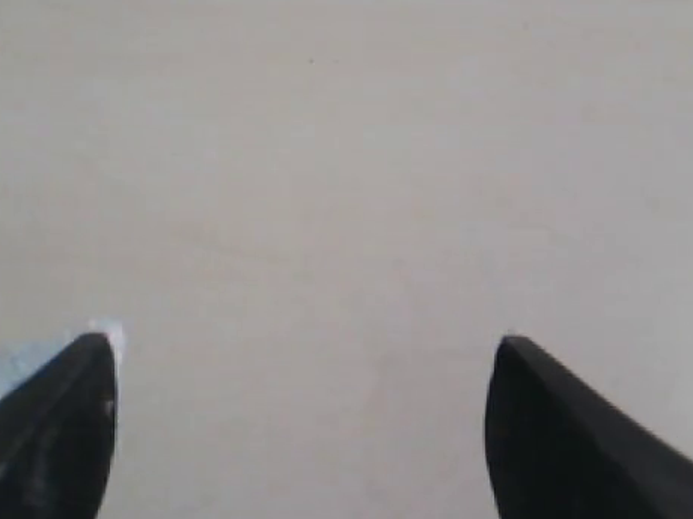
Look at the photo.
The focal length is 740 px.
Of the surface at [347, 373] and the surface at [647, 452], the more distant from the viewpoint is the surface at [347, 373].
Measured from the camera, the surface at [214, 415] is 10 in away.
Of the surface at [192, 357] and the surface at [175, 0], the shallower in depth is the surface at [192, 357].
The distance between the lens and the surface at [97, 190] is 10 in.
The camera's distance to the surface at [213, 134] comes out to 11 in.
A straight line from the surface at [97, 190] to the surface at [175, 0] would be 4 in long.
